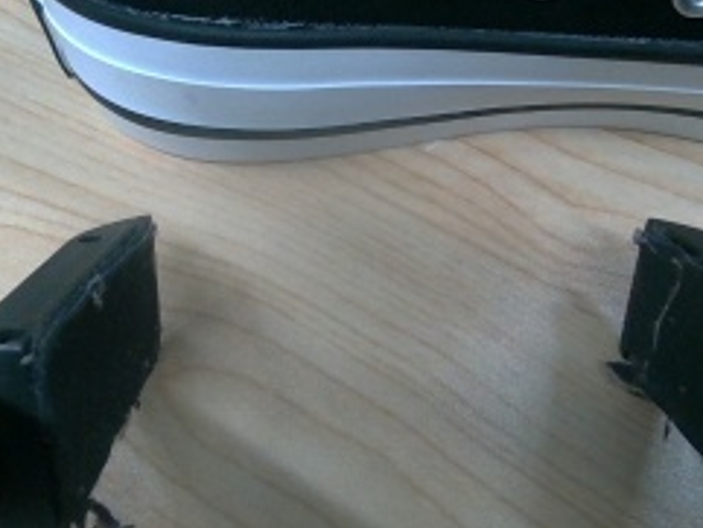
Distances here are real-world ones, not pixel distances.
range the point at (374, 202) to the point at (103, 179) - 2.0 inches.
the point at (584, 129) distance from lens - 4.9 inches.
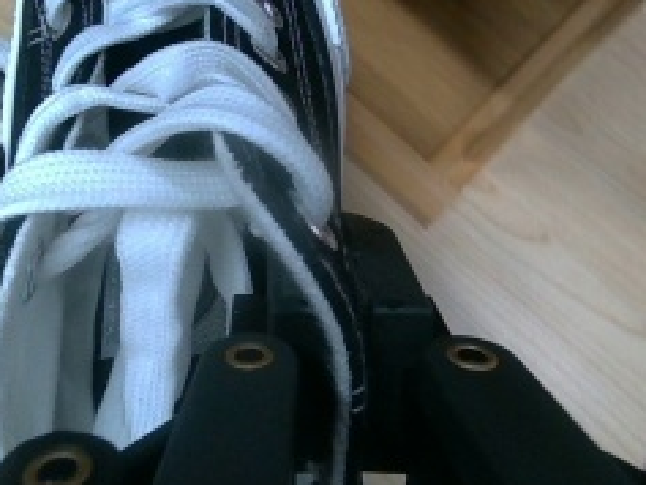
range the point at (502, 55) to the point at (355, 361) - 10.2 inches.
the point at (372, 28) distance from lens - 11.6 inches.
